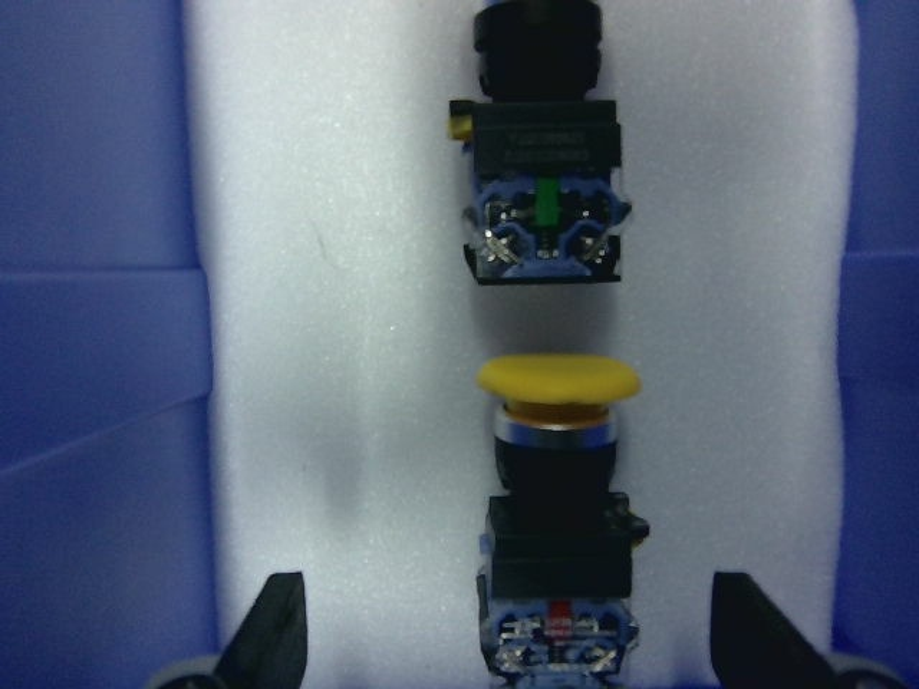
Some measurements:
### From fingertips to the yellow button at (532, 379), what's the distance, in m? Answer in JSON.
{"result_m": 0.050}

